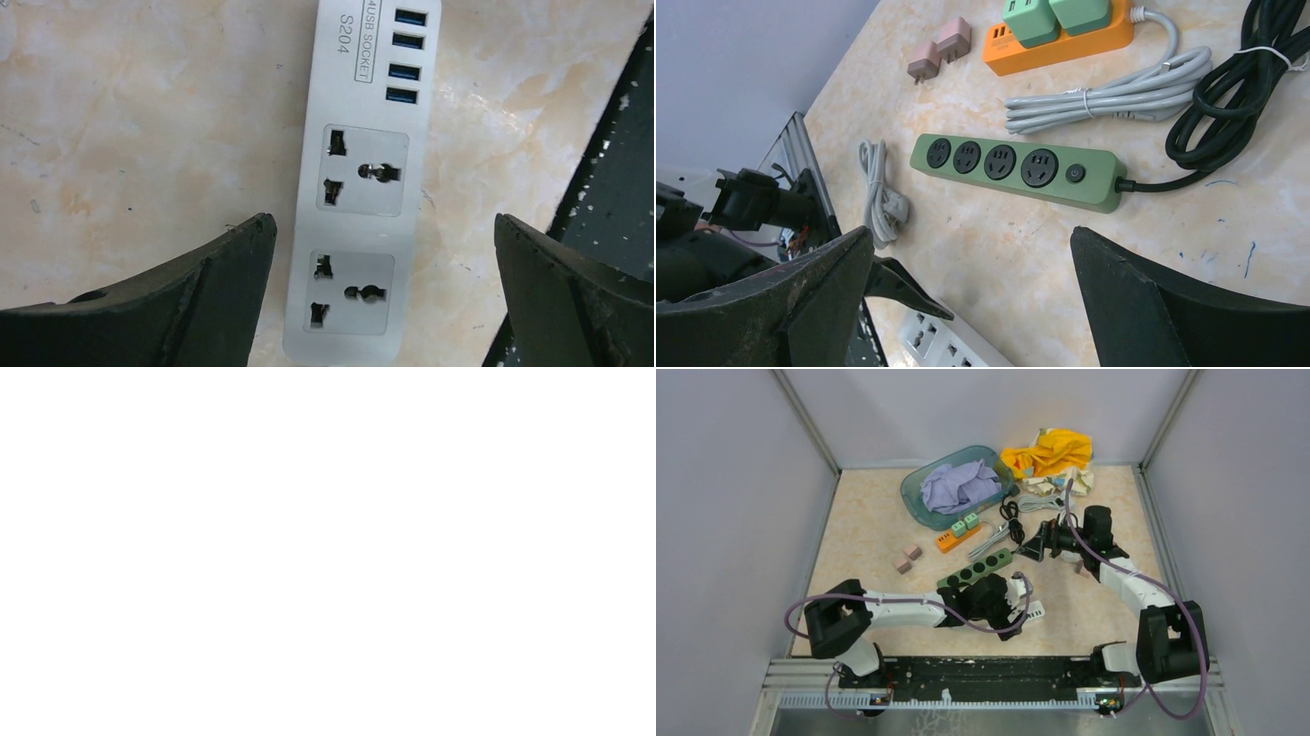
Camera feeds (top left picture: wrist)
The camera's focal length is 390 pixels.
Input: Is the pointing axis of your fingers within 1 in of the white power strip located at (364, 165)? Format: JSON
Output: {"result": true}
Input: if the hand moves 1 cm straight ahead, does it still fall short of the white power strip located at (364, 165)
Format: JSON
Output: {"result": true}
